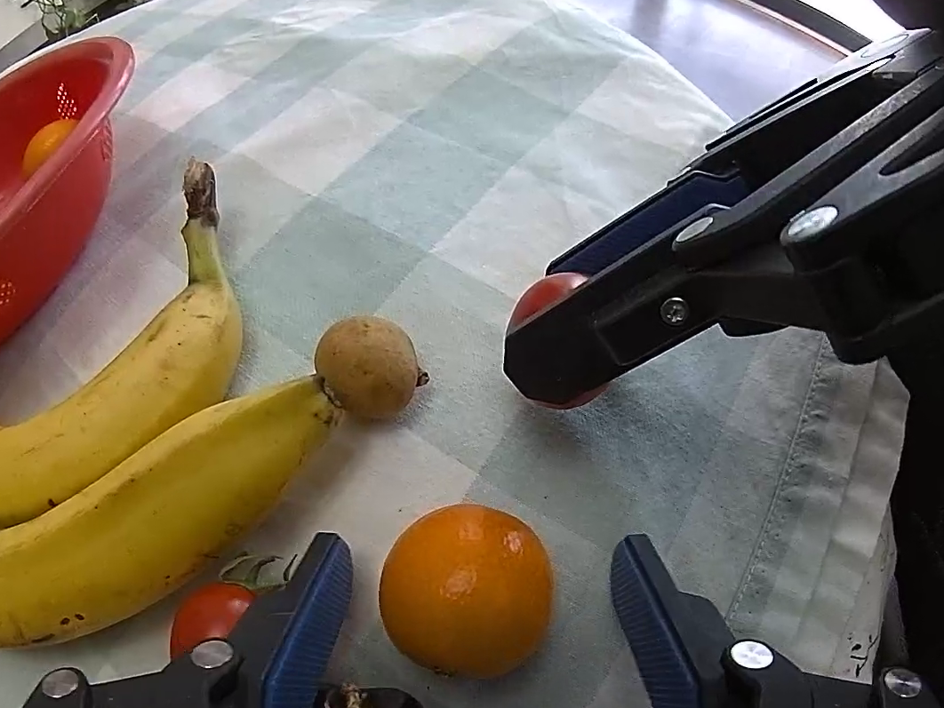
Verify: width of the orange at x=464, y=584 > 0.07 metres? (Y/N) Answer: N
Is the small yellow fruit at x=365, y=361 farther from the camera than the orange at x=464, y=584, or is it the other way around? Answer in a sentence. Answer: Between the orange at x=464, y=584 and the small yellow fruit at x=365, y=361, the one that lies farther from the camera is the small yellow fruit.
